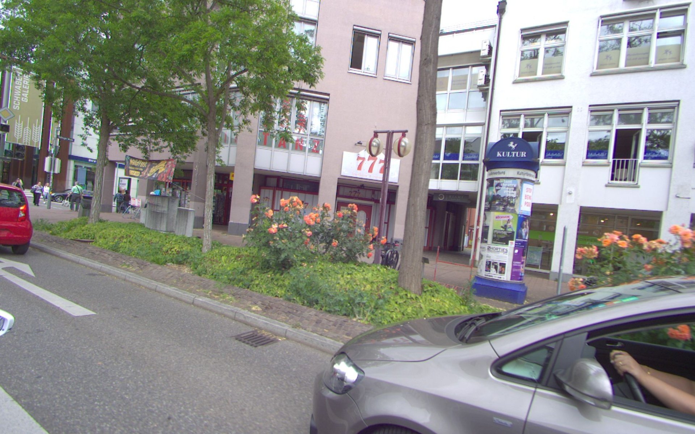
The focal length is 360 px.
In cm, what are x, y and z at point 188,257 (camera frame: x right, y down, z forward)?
(-357, 66, 795)

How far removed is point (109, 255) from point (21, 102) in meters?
42.6

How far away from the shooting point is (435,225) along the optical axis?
2248 cm

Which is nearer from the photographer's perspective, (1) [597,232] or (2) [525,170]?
(2) [525,170]

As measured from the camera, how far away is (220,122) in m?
10.8

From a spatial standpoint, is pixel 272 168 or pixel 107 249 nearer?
pixel 107 249

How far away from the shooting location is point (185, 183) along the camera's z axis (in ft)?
75.3

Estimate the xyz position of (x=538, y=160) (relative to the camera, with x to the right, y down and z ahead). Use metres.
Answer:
(4.78, -1.62, 9.04)

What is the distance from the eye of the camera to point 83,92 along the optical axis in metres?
13.5

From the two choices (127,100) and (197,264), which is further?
(127,100)

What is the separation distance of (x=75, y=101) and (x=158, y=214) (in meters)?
5.76

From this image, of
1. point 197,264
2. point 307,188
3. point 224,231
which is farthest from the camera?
point 307,188

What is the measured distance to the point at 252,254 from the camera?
783cm

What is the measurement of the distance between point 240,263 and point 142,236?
12.5 ft

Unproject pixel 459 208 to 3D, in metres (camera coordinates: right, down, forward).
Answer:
(8.34, -1.35, 26.97)

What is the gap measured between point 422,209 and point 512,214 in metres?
4.46

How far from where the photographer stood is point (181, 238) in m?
9.67

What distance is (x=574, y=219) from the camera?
14168mm

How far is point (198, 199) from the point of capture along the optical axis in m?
18.5

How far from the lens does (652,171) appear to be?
42.8 feet

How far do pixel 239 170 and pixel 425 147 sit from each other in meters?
13.1

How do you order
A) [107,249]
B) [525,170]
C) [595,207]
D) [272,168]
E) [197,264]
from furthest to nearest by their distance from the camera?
[272,168]
[595,207]
[525,170]
[107,249]
[197,264]

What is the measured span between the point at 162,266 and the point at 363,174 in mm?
12177
